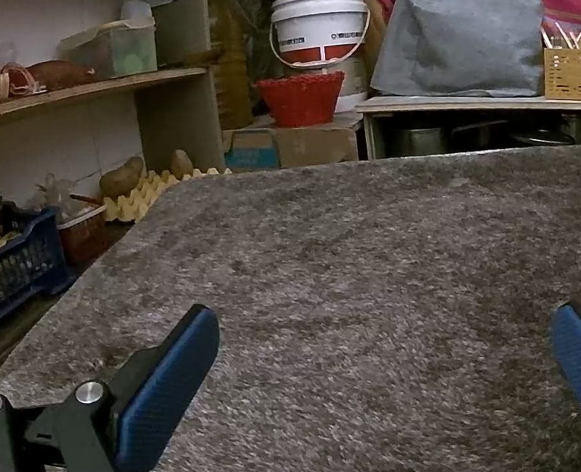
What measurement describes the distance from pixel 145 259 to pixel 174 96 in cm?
68.0

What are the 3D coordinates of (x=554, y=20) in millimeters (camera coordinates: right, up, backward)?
(798, 675, -946)

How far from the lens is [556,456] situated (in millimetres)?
137

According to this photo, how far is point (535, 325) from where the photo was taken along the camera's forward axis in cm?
22.4

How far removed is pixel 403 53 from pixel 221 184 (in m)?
0.733

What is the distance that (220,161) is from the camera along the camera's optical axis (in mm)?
998

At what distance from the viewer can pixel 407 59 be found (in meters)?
1.038

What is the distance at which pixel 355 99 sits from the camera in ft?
3.745

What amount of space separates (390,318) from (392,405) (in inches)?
3.17

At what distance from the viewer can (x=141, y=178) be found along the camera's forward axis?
100.9cm

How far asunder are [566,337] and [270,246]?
1.112 ft

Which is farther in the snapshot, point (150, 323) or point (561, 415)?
point (150, 323)

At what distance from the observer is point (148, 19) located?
73.2 cm

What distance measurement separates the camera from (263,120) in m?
1.169

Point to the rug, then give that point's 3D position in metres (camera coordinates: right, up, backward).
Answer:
[384, 301], at (0.067, -0.049, -0.292)

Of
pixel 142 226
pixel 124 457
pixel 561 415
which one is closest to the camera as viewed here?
pixel 124 457

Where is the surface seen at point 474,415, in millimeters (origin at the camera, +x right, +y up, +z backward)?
(87, -94, -177)

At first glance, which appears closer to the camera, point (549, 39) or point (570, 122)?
point (549, 39)
